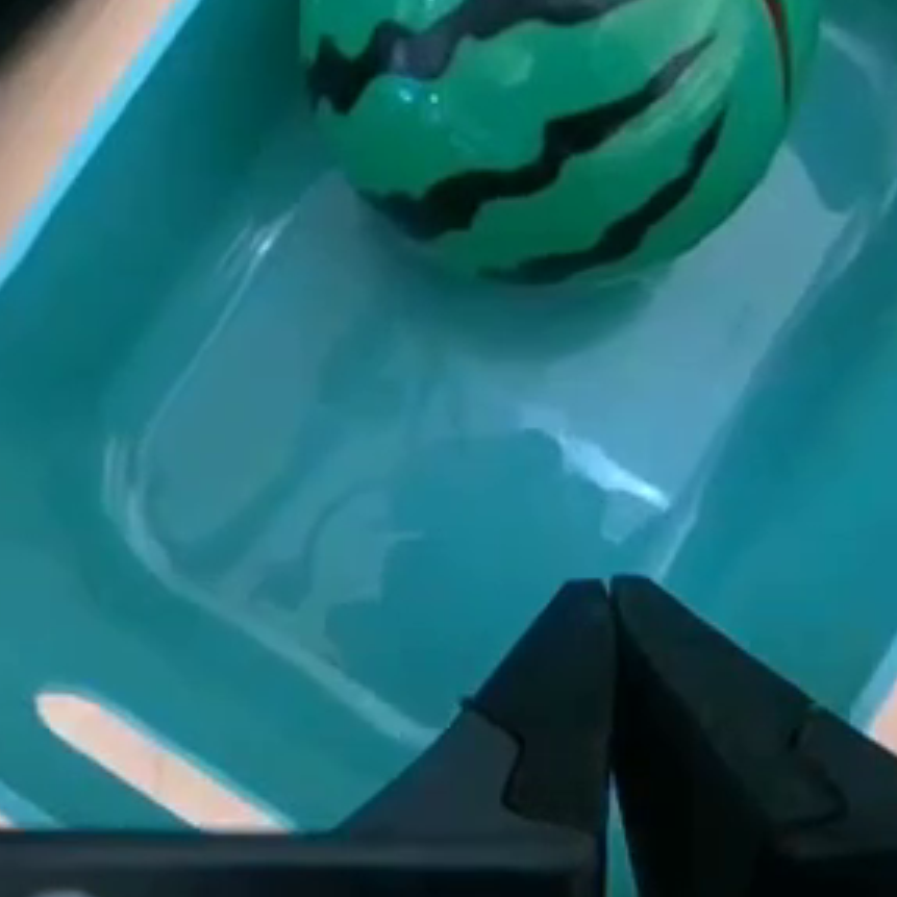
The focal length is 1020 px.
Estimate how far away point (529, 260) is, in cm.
11.8
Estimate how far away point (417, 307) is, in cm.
15.2
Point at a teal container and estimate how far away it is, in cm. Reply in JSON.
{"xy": [210, 489], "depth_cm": 14.8}
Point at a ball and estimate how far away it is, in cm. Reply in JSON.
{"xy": [557, 23], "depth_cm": 9.8}
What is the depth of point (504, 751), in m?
0.07
